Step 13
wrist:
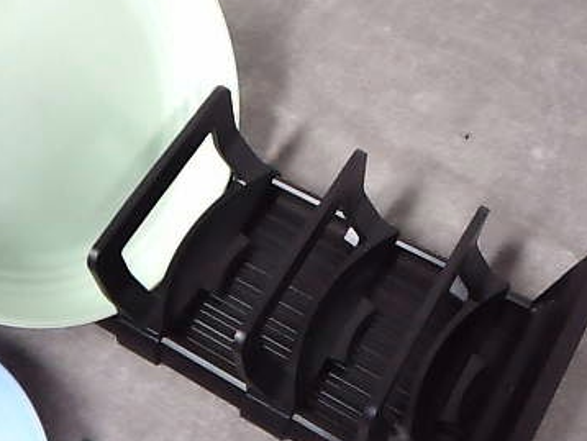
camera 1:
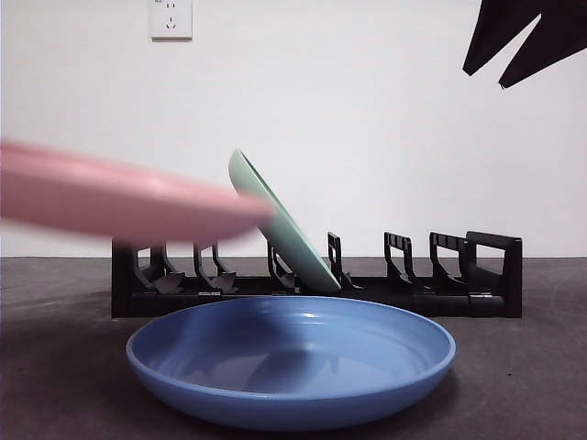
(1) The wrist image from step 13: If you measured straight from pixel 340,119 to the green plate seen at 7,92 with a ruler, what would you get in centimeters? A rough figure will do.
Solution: 18 cm
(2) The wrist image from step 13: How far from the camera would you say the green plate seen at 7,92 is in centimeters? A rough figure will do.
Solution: 32 cm
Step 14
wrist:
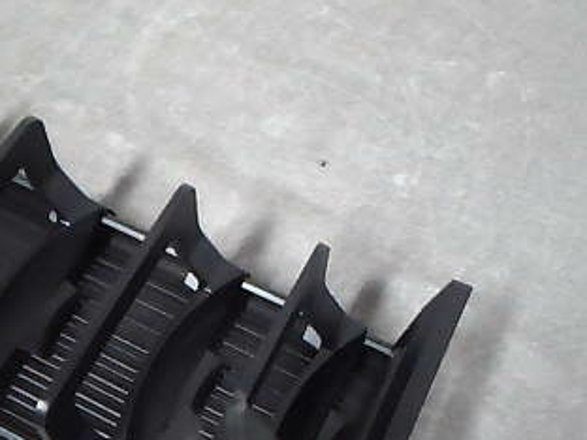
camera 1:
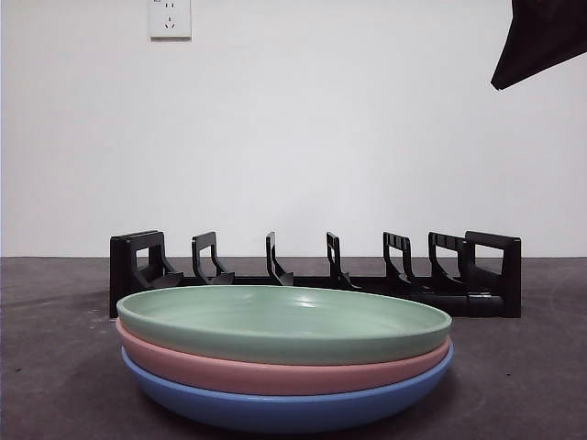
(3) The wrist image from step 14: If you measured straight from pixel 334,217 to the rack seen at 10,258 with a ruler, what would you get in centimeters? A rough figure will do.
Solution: 15 cm
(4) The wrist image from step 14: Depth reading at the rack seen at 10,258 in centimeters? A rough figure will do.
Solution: 35 cm
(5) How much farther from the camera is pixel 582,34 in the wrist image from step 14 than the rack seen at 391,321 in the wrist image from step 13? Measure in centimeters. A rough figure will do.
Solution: 13 cm
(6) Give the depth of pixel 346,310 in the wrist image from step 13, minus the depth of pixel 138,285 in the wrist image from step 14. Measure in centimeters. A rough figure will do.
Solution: 5 cm
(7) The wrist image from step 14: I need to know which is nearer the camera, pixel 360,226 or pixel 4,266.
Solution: pixel 4,266
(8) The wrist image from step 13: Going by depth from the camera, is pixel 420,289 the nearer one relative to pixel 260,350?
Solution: no
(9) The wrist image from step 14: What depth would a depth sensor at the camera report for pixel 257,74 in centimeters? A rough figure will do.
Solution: 45 cm
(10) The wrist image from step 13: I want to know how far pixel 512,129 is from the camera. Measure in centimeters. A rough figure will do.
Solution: 42 cm
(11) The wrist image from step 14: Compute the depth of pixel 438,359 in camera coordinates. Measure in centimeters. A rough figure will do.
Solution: 29 cm
